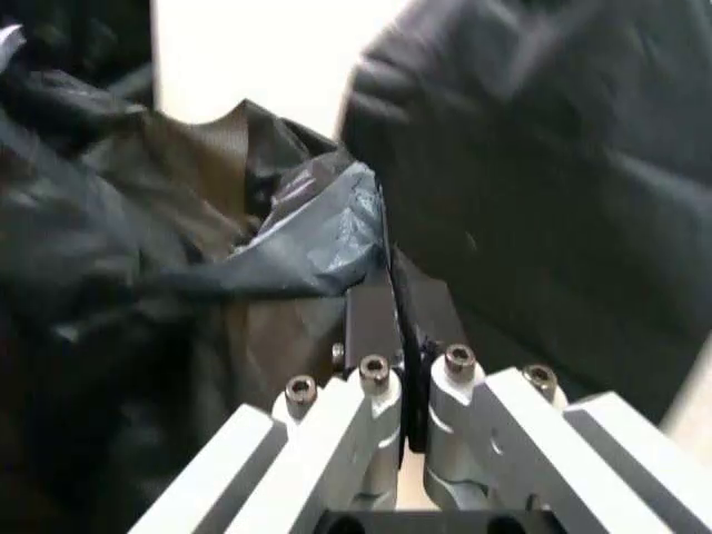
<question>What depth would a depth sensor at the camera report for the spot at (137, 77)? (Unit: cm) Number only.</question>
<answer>61.6</answer>
